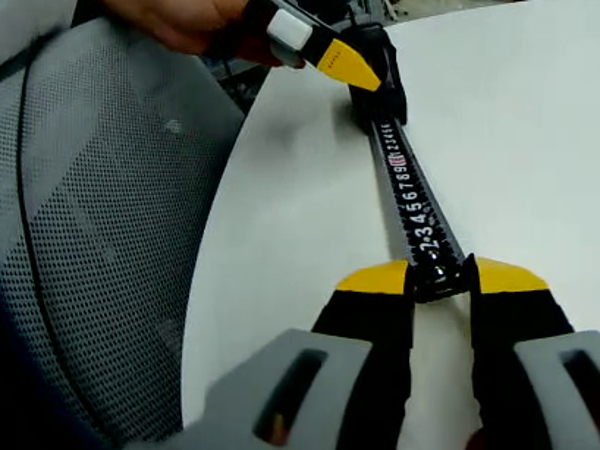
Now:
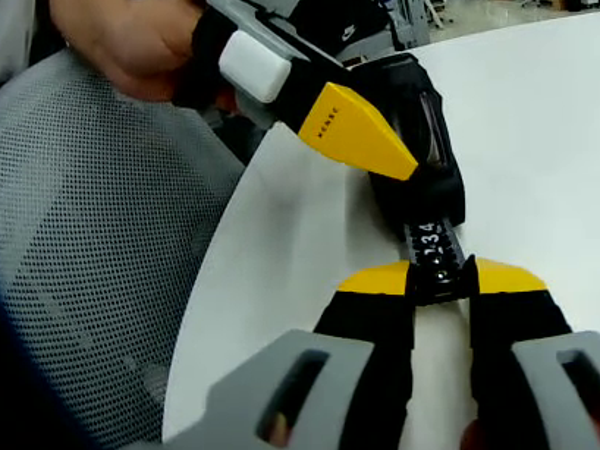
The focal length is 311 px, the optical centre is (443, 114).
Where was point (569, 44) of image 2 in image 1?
[499, 24]
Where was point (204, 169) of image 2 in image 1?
[213, 114]
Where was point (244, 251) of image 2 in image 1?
[258, 157]
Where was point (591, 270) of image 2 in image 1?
[486, 137]
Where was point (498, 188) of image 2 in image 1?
[431, 104]
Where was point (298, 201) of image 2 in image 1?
[295, 125]
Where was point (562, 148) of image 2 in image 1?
[476, 83]
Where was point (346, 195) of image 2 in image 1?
[331, 117]
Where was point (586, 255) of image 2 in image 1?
[483, 131]
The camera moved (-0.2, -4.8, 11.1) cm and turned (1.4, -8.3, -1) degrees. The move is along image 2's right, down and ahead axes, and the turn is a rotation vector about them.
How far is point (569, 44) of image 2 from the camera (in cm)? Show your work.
Match in image 1: (499, 24)
Lens distortion: too large to triangulate
Depth ≈ 42.4 cm
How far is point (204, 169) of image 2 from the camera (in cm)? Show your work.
Match in image 1: (213, 114)
Lens distortion: too large to triangulate
Depth ≈ 21.7 cm
